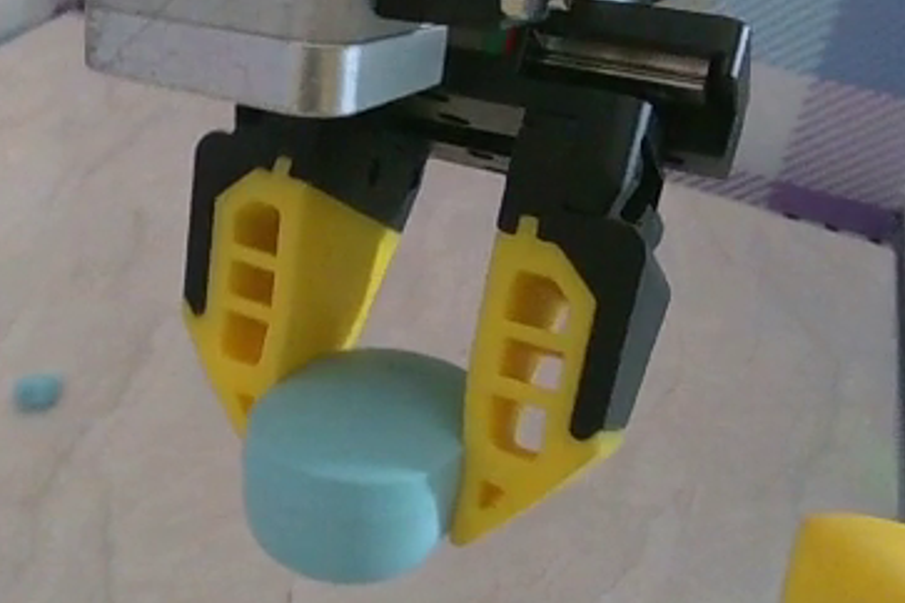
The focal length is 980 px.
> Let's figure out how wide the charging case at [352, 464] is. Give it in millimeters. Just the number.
38
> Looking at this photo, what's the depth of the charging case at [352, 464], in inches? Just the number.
6.6
